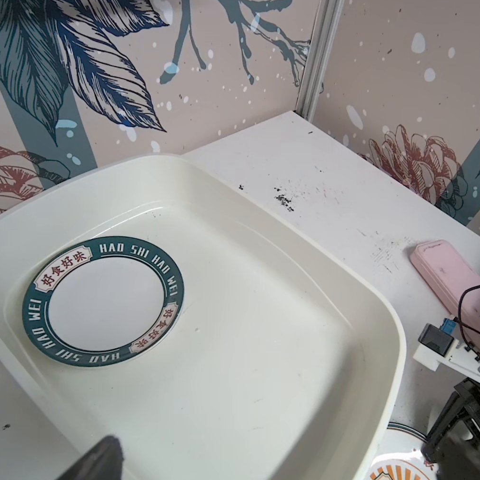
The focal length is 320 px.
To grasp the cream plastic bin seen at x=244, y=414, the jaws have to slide left.
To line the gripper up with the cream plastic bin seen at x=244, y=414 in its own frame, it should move 3.7 cm to the left and 22.8 cm down.
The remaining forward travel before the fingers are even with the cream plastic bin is 20.5 cm.
